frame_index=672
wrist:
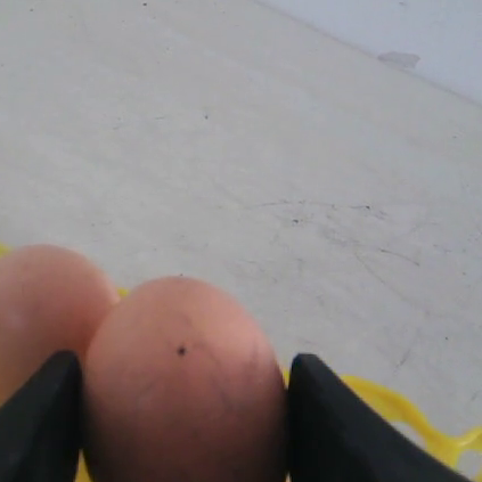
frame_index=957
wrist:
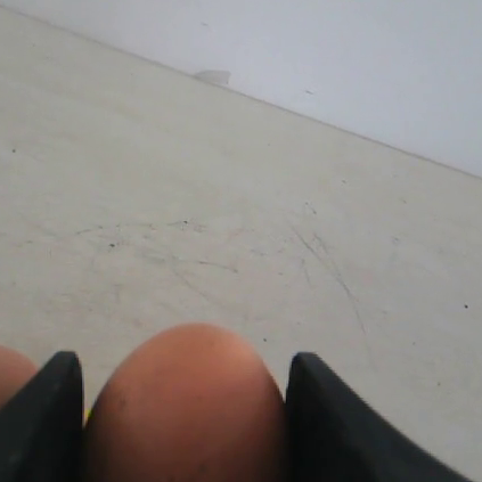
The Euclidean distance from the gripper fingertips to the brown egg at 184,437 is 2.4 cm.
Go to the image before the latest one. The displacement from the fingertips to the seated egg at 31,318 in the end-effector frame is 3.7 cm to the left, 0.8 cm up and 1.8 cm forward.
